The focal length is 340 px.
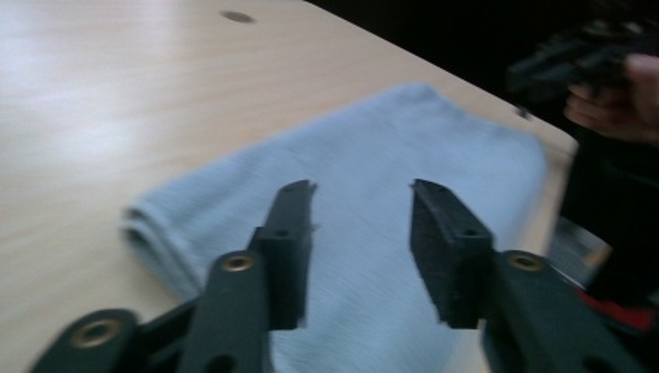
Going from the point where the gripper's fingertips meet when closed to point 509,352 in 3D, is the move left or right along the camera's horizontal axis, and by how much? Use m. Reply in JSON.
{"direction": "right", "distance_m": 0.025}

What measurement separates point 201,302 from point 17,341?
150 millimetres

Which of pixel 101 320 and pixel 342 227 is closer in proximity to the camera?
pixel 101 320

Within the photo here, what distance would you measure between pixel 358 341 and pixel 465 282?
0.131m

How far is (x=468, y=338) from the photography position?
0.212 m

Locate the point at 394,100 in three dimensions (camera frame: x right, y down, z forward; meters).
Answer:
(0.081, -0.109, 0.423)

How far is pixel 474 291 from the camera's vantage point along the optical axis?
2.96 inches

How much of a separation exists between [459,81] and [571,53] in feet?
0.899

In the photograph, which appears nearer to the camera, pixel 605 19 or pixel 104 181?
pixel 104 181

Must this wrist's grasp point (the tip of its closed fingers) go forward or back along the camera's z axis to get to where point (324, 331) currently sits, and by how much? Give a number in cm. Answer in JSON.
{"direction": "forward", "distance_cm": 7.0}

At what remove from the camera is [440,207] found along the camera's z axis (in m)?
0.086

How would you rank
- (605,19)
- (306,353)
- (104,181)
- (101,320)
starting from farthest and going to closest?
1. (605,19)
2. (104,181)
3. (306,353)
4. (101,320)

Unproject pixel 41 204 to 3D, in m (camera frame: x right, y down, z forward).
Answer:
(-0.168, 0.010, 0.195)

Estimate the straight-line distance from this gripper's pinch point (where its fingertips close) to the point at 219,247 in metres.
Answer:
0.119

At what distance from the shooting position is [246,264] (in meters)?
0.069

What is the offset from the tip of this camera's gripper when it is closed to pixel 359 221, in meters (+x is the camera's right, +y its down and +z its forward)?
(0.013, 0.018, 0.140)

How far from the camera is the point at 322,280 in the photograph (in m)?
0.205

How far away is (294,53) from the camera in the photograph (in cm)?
48.4

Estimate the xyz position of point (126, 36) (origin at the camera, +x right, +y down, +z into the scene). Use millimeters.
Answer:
(-233, -172, 383)

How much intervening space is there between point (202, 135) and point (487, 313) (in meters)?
0.265

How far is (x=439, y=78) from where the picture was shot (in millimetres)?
583

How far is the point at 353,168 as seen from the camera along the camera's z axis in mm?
300

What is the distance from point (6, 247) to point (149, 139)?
0.117 metres

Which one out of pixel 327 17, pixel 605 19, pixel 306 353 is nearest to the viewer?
pixel 306 353

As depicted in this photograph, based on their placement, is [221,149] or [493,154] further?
[493,154]

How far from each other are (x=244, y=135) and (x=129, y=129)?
0.090 metres

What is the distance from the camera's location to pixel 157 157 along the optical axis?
0.250m
